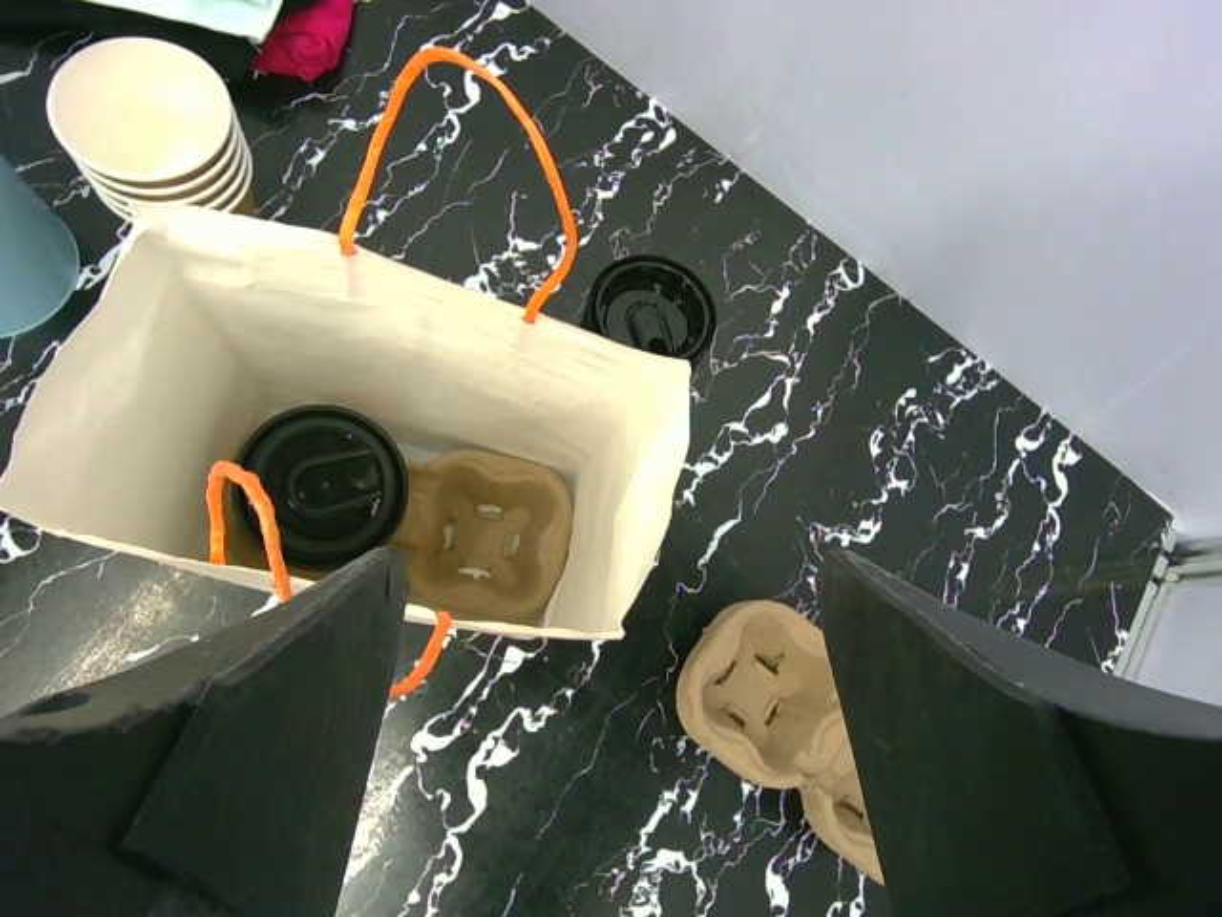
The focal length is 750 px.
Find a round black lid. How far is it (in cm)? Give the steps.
Pixel: (646, 304)
Endpoints: (594, 284), (715, 325)
Size in the image = sqrt((715 - 594)^2 + (325 - 284)^2) = 128 px
Actual size ≈ 8.8 cm
Distance from the camera = focal length * actual size / size in the image = 750 * 8.8 / 128 = 51.6 cm
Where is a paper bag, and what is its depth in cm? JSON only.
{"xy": [226, 323], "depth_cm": 33.3}
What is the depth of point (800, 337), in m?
0.63
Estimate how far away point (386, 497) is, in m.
0.41
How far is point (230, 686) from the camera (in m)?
0.08
